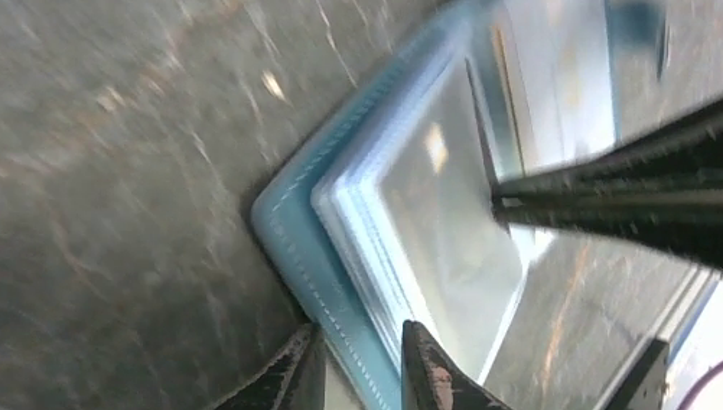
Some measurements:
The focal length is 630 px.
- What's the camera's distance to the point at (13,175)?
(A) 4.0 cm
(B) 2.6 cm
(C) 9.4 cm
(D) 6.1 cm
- (C) 9.4 cm
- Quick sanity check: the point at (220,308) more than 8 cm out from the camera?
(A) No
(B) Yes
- (B) Yes
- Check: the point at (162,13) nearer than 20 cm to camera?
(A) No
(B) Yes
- (B) Yes
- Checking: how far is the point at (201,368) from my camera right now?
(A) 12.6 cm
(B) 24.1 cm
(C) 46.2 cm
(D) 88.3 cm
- (A) 12.6 cm
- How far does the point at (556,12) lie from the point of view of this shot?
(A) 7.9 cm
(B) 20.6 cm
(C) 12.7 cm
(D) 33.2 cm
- (B) 20.6 cm
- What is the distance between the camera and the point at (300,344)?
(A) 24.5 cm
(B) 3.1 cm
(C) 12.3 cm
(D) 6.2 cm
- (C) 12.3 cm
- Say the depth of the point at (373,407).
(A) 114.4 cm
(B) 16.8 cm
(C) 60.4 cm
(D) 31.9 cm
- (B) 16.8 cm
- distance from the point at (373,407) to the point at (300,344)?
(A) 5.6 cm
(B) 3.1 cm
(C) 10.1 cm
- (A) 5.6 cm
